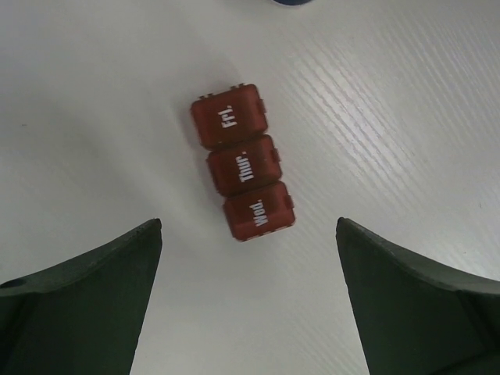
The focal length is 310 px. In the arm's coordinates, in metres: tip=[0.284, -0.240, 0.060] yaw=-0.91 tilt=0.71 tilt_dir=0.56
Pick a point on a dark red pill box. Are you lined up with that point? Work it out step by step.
Dark red pill box: at (230, 117)
Spot straight below the gripper: (245, 211)
Offset right in the picture ≈ -0.007 m
Offset up in the picture ≈ 0.054 m
Picture right, in the arm's axes = (cos(yaw), sin(yaw)) = (cos(-0.91), sin(-0.91)) = (0.614, -0.790)
Picture up, in the arm's axes = (-sin(yaw), cos(yaw)) = (0.790, 0.614)
Move = offset right · picture right + offset up · picture up = -0.007 · (0.614, -0.790) + 0.054 · (0.790, 0.614) = (0.038, 0.039) m
New position = tip + move = (0.284, -0.240) + (0.038, 0.039) = (0.322, -0.201) m
Length of the move = √(0.038² + 0.039²) = 0.054 m
Lined up (within 0.02 m)? 0.054 ≥ 0.02, so no
